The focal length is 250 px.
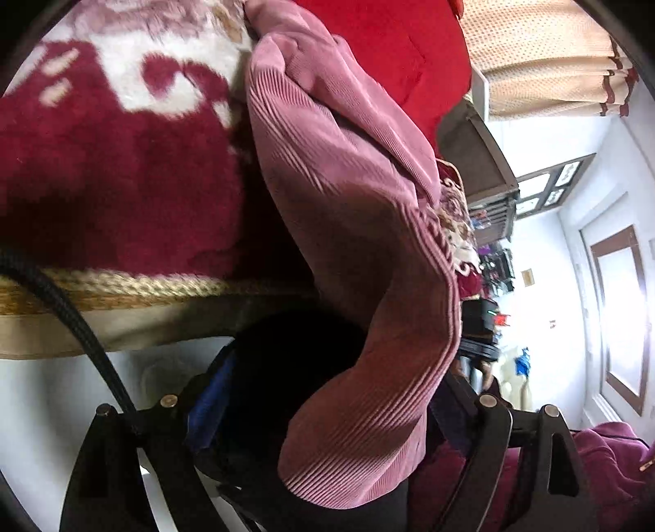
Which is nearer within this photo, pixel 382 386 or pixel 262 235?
pixel 382 386

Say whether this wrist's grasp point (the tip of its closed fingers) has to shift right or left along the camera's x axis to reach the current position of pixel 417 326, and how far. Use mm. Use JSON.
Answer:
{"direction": "right", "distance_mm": 33}

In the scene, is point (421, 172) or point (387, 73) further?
point (387, 73)

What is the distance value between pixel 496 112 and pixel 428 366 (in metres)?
1.778

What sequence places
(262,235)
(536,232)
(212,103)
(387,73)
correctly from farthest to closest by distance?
(536,232), (387,73), (262,235), (212,103)

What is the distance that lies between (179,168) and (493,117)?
1.734 metres

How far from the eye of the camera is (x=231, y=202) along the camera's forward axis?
0.123 m

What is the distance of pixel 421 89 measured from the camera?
1.866 ft

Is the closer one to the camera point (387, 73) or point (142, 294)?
point (142, 294)

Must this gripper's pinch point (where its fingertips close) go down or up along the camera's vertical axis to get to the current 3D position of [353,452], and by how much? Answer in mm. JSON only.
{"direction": "down", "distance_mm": 25}

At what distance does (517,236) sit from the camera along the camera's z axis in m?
3.529

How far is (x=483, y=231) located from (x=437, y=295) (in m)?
1.753

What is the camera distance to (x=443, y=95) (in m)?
0.649

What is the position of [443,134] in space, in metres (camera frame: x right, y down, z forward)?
(0.575, -0.722, 0.980)

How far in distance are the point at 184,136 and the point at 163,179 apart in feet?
0.079

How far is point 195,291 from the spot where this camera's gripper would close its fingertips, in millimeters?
81

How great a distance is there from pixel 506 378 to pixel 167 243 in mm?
2540

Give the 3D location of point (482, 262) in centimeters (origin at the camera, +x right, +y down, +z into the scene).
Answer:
(267.7, -32.6, 369.5)

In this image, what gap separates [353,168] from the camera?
102mm

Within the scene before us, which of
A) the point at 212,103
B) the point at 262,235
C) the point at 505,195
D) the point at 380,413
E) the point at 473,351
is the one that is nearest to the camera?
the point at 380,413

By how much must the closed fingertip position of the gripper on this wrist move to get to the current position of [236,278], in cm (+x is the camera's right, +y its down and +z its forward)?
(-5.5, -3.7, 1.6)

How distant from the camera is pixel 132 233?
0.087 m

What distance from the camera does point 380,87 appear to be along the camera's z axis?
0.251 m

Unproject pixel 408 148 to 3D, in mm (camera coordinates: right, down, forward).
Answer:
(106, -172, 280)

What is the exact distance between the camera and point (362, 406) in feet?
0.256

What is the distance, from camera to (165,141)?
0.081 metres
